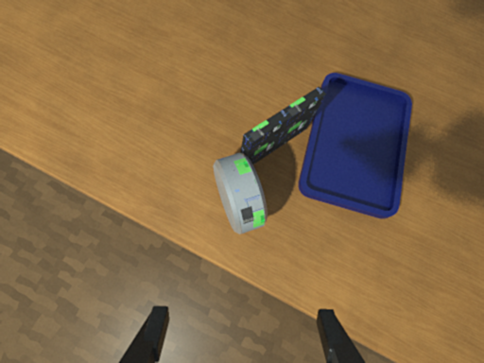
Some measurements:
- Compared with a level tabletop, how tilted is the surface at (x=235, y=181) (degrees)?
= 2
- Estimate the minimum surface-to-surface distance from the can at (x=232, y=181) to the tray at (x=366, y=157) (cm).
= 6
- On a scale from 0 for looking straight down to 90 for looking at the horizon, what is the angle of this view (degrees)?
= 19
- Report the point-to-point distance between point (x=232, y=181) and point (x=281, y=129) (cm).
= 9
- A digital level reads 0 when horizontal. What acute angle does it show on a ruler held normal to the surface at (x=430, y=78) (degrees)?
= 90
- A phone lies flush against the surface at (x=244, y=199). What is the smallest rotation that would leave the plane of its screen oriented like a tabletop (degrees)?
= 24
